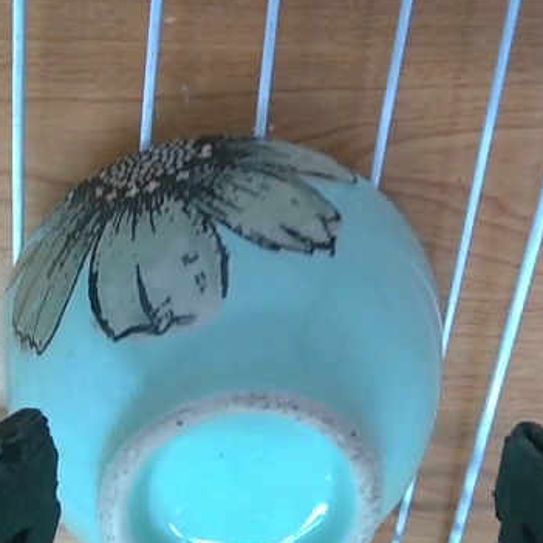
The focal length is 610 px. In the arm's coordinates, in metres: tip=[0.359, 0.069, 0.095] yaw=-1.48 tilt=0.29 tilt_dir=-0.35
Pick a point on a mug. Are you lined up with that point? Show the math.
Mug: pixel (221, 331)
Going straight down, the gripper lands at: (279, 419)
Gap right in the picture: about -0.009 m
Gap up in the picture: about 0.013 m
Picture right, in the arm's axes = (cos(yaw), sin(yaw)) = (cos(-1.48), sin(-1.48)) = (0.091, -0.996)
Picture up, in the arm's axes = (-sin(yaw), cos(yaw)) = (0.996, 0.091)
Move = gap right * picture right + gap up * picture up = -0.009 * (0.091, -0.996) + 0.013 * (0.996, 0.091) = (0.012, 0.010) m
Goal = tip + move = (0.359, 0.069) + (0.012, 0.010) = (0.371, 0.079) m
Length of the move = sqrt(0.012^2 + 0.010^2) = 0.016 m
Lined up (within 0.02 m)? 0.016 < 0.02, so yes
